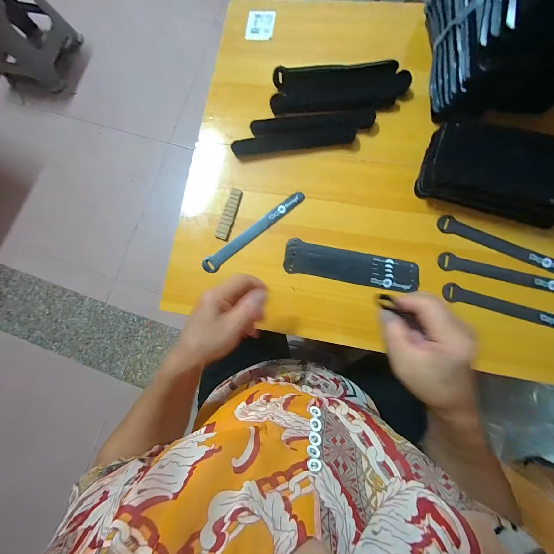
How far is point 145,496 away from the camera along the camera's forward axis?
6.57 inches

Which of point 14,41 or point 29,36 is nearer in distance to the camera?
point 14,41

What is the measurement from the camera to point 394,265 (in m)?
0.353

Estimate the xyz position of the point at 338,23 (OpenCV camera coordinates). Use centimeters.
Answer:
(11.4, -46.7, 43.4)

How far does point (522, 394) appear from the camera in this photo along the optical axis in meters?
0.567

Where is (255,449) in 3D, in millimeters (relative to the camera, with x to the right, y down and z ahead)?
(-18, 147, 200)

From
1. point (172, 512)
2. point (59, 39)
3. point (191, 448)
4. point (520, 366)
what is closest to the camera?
point (172, 512)

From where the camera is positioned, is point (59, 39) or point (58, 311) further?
point (59, 39)

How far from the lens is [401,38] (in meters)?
0.412

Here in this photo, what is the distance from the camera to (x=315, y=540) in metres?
0.149

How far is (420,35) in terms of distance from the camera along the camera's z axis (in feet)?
1.315

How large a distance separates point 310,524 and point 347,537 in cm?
2.7

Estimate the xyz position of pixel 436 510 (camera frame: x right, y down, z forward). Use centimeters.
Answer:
(12.7, 18.7, 18.8)

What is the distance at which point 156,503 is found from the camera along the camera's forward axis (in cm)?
16.6

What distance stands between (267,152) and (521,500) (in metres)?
0.941

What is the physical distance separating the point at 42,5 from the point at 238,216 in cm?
159.3

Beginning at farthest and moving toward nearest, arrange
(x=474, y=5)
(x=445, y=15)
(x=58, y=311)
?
(x=58, y=311)
(x=445, y=15)
(x=474, y=5)

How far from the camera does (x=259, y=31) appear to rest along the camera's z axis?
0.429 meters

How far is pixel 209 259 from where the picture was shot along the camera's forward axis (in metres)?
0.384

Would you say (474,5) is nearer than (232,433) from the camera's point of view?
No

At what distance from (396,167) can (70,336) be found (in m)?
1.253

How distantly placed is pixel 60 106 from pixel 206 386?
5.588 feet

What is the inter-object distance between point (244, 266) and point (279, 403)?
0.683ft
